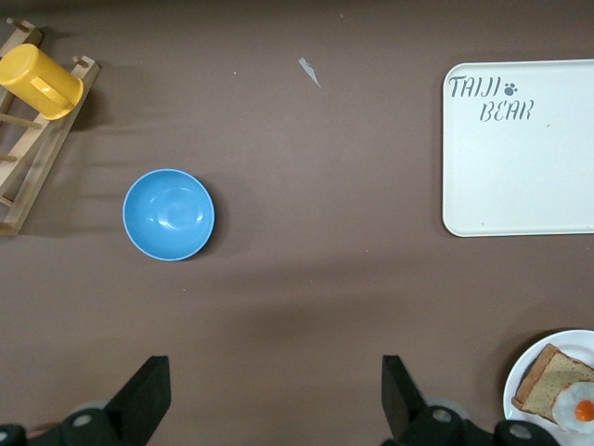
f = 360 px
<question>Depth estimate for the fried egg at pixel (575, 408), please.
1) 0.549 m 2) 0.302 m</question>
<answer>1)</answer>
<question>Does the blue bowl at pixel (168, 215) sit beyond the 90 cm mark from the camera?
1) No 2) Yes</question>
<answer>1)</answer>
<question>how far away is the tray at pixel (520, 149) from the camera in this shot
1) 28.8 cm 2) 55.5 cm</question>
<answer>2)</answer>
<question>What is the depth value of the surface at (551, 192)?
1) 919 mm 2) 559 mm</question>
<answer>2)</answer>
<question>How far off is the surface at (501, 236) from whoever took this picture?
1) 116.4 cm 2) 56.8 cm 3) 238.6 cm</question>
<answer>2)</answer>
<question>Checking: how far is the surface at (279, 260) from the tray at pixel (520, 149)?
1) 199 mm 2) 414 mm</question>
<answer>2)</answer>
